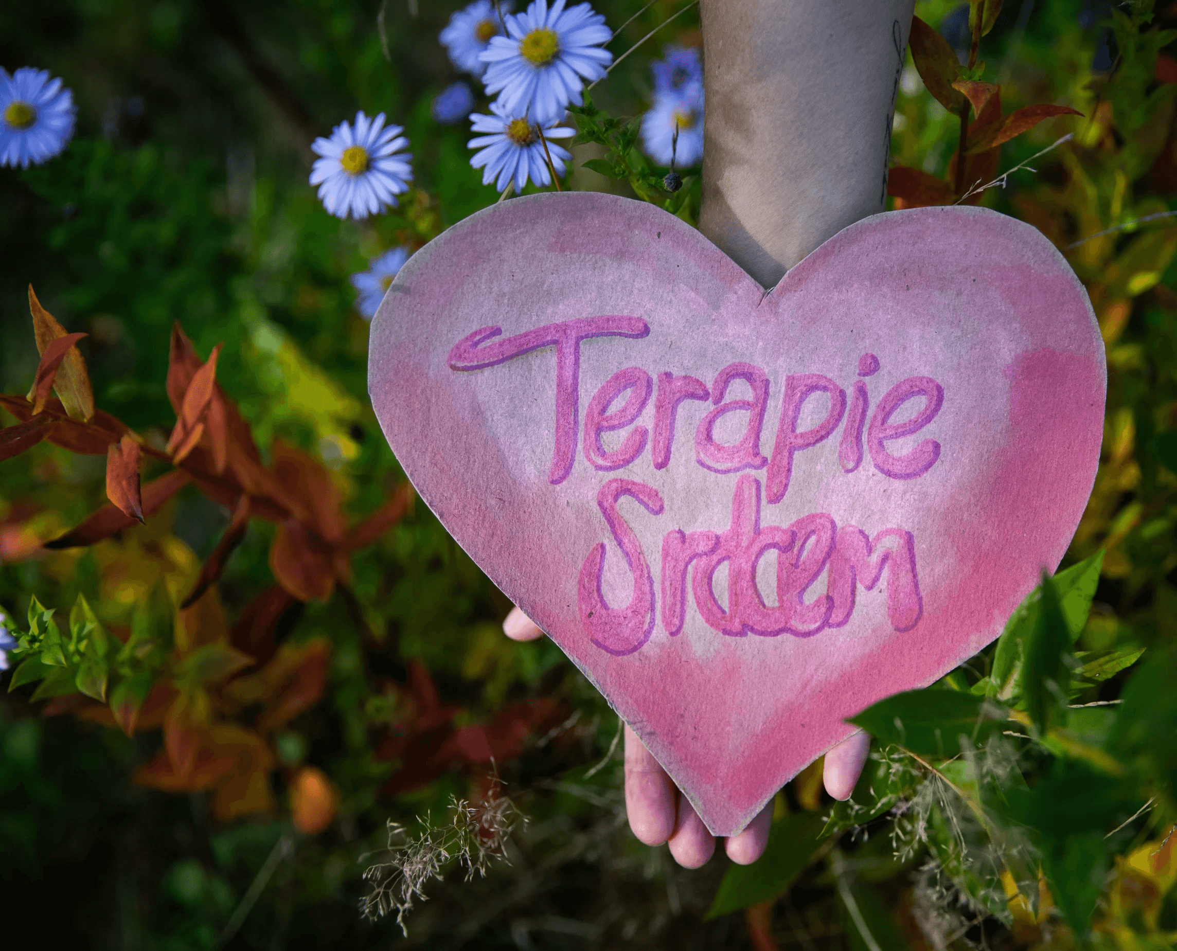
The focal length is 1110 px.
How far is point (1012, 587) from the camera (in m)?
0.35
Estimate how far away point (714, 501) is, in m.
0.36
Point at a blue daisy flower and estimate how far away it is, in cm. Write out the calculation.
Position in the image: (361, 167)
Edge pixels: (327, 210), (394, 126)
Span in pixels = sqrt((394 - 327)^2 + (210 - 126)^2) = 107 px
True span: about 3.9 cm
Depth = focal length * true span / span in pixels = 1110 * 3.9 / 107 = 40.5 cm
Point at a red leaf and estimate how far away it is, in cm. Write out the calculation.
Position in the image: (119, 518)
Edge pixels: (46, 548), (187, 476)
Span in pixels = sqrt((187 - 46)^2 + (548 - 476)^2) = 158 px
True span: about 5.3 cm
Depth = focal length * true span / span in pixels = 1110 * 5.3 / 158 = 37.2 cm
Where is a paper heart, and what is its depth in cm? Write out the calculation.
Position in the image: (745, 458)
Edge pixels: (374, 405), (1086, 499)
Span in pixels = sqrt((1086 - 374)^2 + (499 - 405)^2) = 718 px
True span: about 23.0 cm
Depth = focal length * true span / span in pixels = 1110 * 23.0 / 718 = 35.6 cm
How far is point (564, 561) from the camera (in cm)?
35.9
